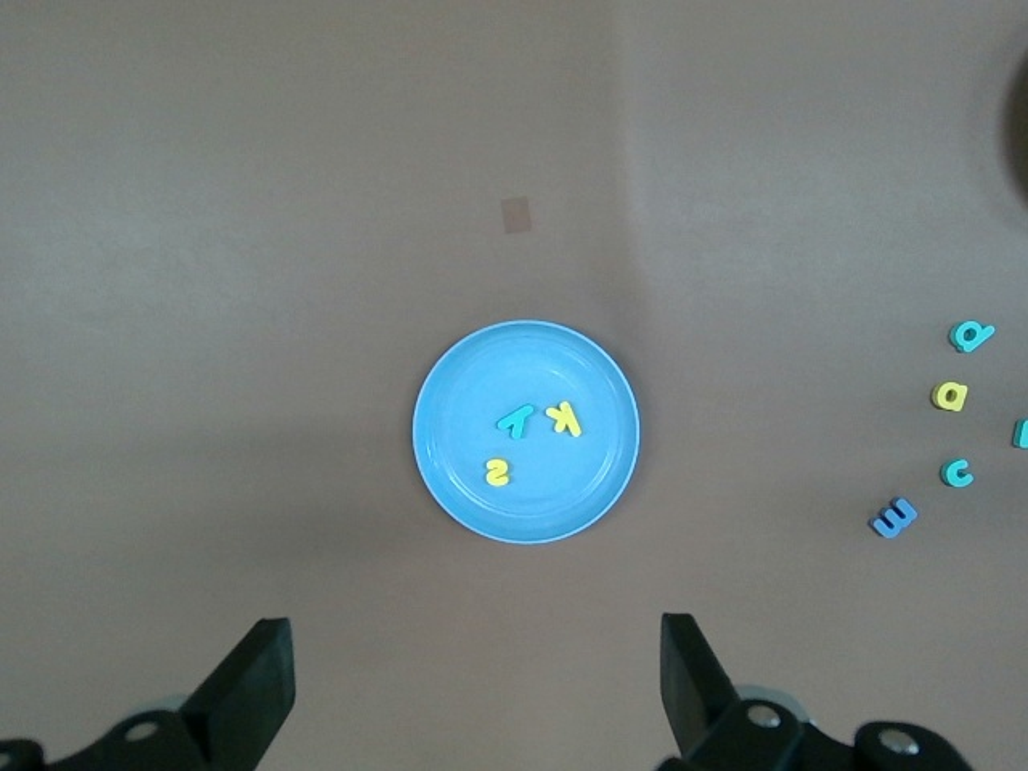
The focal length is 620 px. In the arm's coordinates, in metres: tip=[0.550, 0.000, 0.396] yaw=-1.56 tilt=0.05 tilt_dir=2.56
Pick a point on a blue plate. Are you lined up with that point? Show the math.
Blue plate: at (529, 432)
Spot straight below the gripper: (520, 404)
Error right in the image ≈ 0.008 m
Error up in the image ≈ -0.025 m
Image right, in the arm's axes = (cos(yaw), sin(yaw)) = (cos(-1.56), sin(-1.56)) = (0.011, -1.000)
Image up, in the arm's axes = (-sin(yaw), cos(yaw)) = (1.000, 0.011)
Move = error right * image right + error up * image up = 0.008 * (0.011, -1.000) + (-0.025) * (1.000, 0.011) = (-0.025, -0.008) m
New position = tip + move = (0.550, 0.000) + (-0.025, -0.008) = (0.525, -0.008) m
Length of the move = sqrt((-0.025)^2 + (-0.008)^2) = 0.026 m
Lined up (within 0.02 m)? 0.026 >= 0.02, so no
